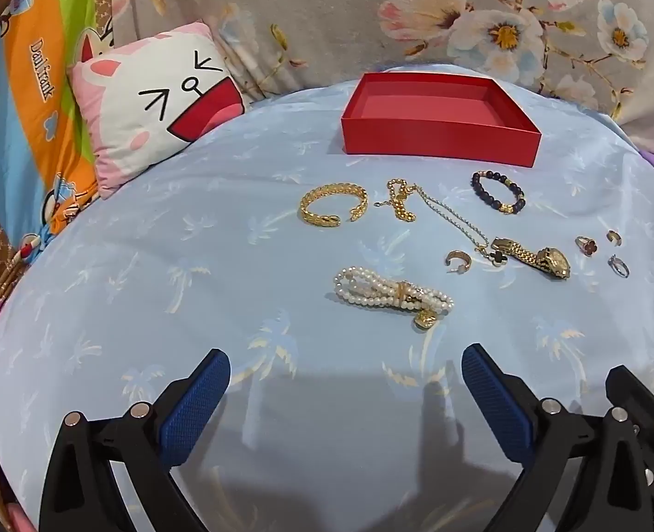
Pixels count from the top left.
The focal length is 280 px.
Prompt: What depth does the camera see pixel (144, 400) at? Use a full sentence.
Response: Looking through the camera, pixel (144, 400) is about 0.134 m away.

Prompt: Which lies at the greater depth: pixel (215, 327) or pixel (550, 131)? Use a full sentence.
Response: Between pixel (215, 327) and pixel (550, 131), the greater distance from the camera belongs to pixel (550, 131).

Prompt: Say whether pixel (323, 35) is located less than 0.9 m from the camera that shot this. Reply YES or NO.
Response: YES

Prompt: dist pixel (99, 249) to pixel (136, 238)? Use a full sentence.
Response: The segment joining pixel (99, 249) and pixel (136, 238) has a length of 0.069 m.

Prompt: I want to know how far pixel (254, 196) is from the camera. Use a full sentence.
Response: Along the camera's viewing axis, pixel (254, 196) is 0.281 m out.

